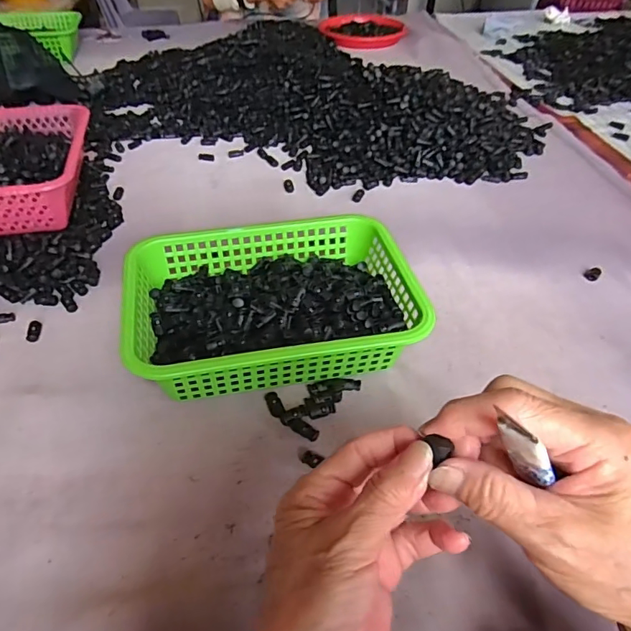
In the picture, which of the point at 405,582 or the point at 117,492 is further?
the point at 117,492

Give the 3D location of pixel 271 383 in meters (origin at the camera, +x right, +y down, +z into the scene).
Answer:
(-0.045, 0.071, 0.488)

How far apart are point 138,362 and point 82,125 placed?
56.1 cm

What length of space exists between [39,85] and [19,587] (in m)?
1.131

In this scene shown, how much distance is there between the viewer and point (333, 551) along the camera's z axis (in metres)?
0.190

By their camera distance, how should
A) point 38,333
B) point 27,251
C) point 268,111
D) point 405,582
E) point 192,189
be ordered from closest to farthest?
point 405,582
point 38,333
point 27,251
point 192,189
point 268,111

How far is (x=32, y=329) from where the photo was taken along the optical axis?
562mm

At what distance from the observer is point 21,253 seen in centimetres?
64.0

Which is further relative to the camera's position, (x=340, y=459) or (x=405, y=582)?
(x=405, y=582)

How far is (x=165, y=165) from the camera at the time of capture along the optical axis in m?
0.906

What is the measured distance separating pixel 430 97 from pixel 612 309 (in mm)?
531

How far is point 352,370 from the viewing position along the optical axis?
0.507 meters

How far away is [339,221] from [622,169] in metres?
0.616

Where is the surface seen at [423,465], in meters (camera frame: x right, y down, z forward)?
(0.048, 0.067, 0.212)

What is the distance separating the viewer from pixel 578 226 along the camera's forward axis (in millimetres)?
774

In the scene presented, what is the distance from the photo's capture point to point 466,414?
0.687ft

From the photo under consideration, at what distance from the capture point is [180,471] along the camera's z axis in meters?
0.435

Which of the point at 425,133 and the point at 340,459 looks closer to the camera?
the point at 340,459

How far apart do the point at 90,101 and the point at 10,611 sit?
112.4cm

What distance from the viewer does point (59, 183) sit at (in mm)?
636

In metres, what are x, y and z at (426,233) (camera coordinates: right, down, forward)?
(0.161, -0.115, 0.744)

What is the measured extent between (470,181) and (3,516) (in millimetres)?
820

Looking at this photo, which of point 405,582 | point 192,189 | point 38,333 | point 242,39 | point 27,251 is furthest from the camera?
point 242,39
